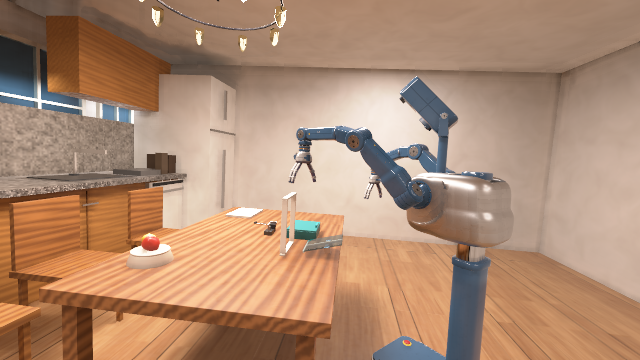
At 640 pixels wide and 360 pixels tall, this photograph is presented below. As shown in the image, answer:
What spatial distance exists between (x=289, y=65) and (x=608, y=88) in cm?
413.8

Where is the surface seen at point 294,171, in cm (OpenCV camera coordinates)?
(-12.9, -4.3, 139.3)

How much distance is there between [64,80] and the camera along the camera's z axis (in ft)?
9.125

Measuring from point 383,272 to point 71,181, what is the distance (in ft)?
10.546

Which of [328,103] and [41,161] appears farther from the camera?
[328,103]

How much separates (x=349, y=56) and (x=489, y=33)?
5.515 ft

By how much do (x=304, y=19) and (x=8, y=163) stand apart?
10.330 ft

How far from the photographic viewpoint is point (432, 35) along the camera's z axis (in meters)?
3.091

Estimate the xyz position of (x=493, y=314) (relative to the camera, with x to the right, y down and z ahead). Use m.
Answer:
(1.510, 1.170, 2.405)

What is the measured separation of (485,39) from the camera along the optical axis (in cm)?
311.4

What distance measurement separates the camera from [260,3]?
263.5 cm

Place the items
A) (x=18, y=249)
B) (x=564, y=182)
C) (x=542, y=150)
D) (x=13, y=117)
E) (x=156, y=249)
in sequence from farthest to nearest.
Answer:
(x=542, y=150), (x=564, y=182), (x=13, y=117), (x=18, y=249), (x=156, y=249)

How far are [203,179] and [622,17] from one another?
4855mm

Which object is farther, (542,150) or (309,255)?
(542,150)

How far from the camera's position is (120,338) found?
1839 mm

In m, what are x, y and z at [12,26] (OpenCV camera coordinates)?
(-3.236, -1.615, 2.908)

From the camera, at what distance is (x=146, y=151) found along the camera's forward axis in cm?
398.0

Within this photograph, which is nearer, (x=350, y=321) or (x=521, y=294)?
(x=350, y=321)

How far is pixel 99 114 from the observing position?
385.4cm

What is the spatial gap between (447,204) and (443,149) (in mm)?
289

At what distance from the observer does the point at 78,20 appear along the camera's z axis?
8.907 ft

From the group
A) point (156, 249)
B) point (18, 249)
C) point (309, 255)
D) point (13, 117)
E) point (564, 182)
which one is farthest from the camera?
point (564, 182)

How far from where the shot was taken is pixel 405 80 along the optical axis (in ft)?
14.071
